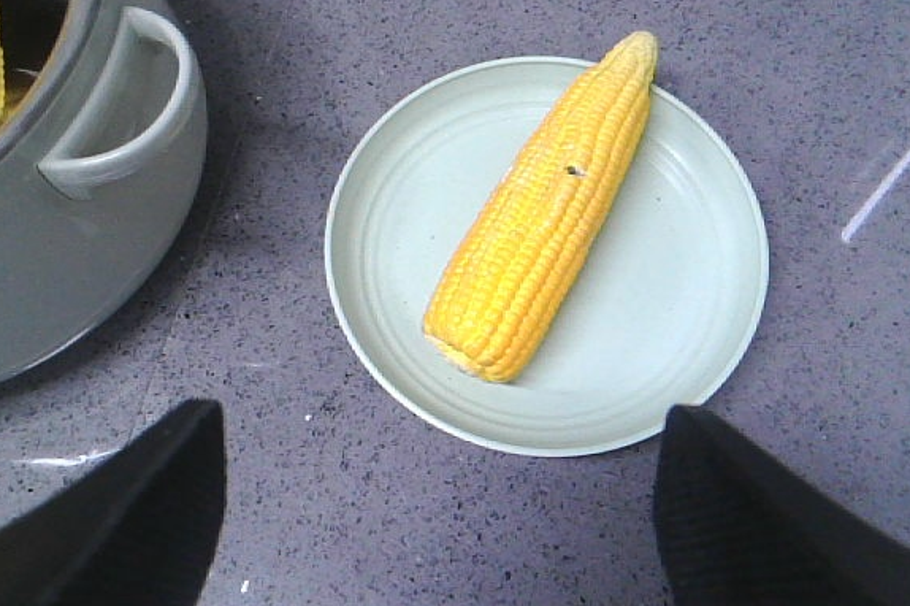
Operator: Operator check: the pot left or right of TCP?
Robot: left
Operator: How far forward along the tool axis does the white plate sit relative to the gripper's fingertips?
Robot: approximately 220 millimeters
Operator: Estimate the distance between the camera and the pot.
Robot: approximately 284 millimeters
